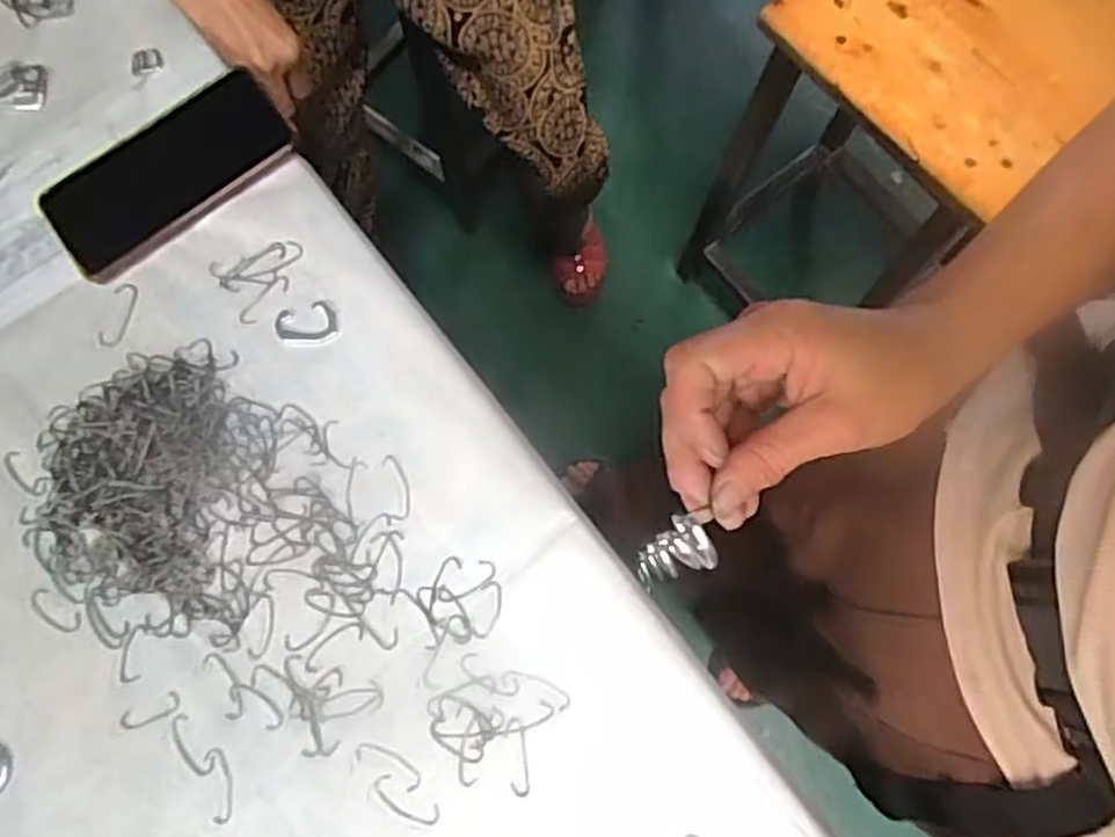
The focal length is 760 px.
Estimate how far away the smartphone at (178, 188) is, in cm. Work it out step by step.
Edge pixels: (62, 245), (274, 105)
True span parallel to the image plane ≈ 17.0 cm
Span in the image = √((274 - 62)² + (245 - 105)²) = 254 px
Distance from the camera = focal length · true span / span in the image = 760 · 17.0 / 254 = 50.9 cm
